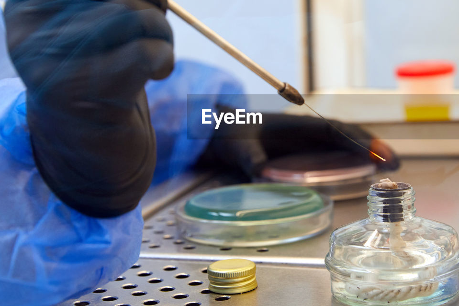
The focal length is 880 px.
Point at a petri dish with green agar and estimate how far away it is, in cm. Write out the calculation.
Location: (254, 215)
Endpoints: (176, 218), (331, 210)
Apparent size = √((331 - 176)² + (218 - 210)²) = 155 px
Physical size ≈ 10.0 cm
Depth = focal length × physical size / apparent size = 880 × 10.0 / 155 = 56.8 cm
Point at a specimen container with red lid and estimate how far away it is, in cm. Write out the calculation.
Location: (425, 76)
Endpoints: (396, 78), (453, 76)
Apparent size = √((453 - 396)² + (78 - 76)²) = 57 px
Physical size ≈ 5.1 cm
Depth = focal length × physical size / apparent size = 880 × 5.1 / 57 = 78.7 cm
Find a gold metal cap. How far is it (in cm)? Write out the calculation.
Location: (232, 276)
Endpoints: (208, 277), (255, 275)
Apparent size = √((255 - 208)² + (277 - 275)²) = 47 px
Physical size ≈ 2.6 cm
Depth = focal length × physical size / apparent size = 880 × 2.6 / 47 = 48.7 cm
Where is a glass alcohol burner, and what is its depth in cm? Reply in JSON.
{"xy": [394, 255], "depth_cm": 46.2}
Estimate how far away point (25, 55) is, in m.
0.485
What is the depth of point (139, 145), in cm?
49.6
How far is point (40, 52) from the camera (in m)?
0.484
